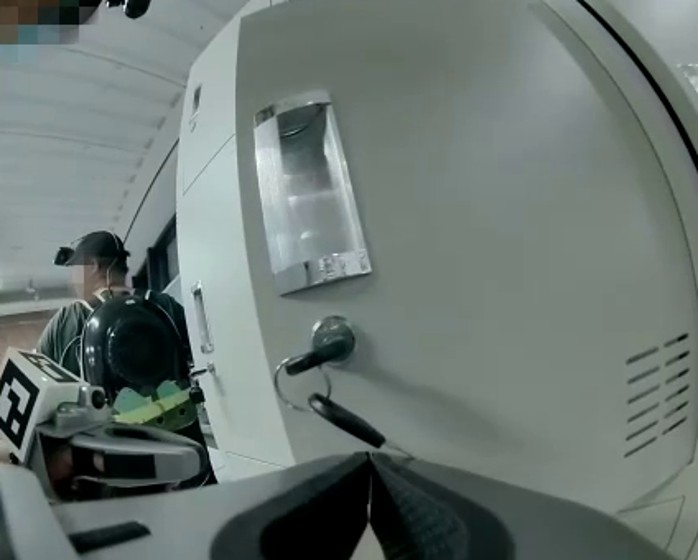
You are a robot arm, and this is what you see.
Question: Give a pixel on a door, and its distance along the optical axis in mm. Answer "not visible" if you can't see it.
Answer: (496, 241), 151 mm

